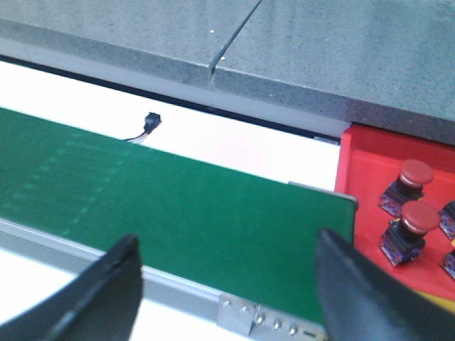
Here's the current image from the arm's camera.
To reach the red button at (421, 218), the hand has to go right.
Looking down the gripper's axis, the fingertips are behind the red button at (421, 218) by 22.4 cm.
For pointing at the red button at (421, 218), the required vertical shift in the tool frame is down.
